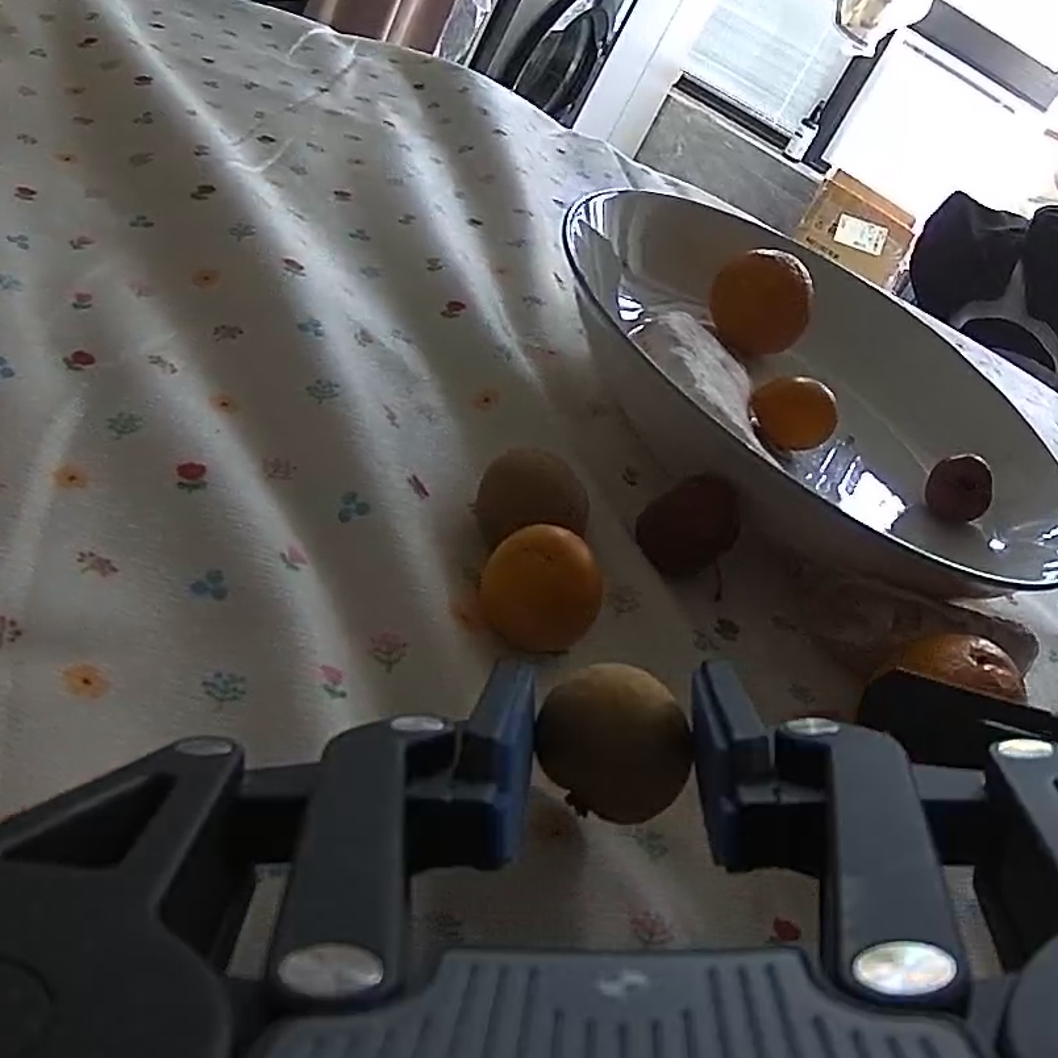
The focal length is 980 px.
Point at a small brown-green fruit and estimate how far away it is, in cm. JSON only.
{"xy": [612, 741], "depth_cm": 13.4}
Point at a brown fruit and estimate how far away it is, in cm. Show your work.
Position in the image: (529, 495)
Edges: (474, 501), (584, 488)
Size in the image = √((584 − 474)² + (501 − 488)²) = 111 px
Actual size ≈ 2.4 cm
Distance from the camera = focal length × actual size / size in the image = 980 × 2.4 / 111 = 21.2 cm
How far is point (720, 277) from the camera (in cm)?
35.5
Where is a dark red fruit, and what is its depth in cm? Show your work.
Position in the image: (691, 521)
Edges: (645, 557), (738, 495)
Size in the image = √((738 − 645)² + (557 − 495)²) = 112 px
Actual size ≈ 2.8 cm
Distance from the camera = focal length × actual size / size in the image = 980 × 2.8 / 112 = 24.5 cm
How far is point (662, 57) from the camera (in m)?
2.476
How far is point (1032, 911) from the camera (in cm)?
7.2
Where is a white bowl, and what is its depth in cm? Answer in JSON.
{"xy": [908, 377], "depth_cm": 38.1}
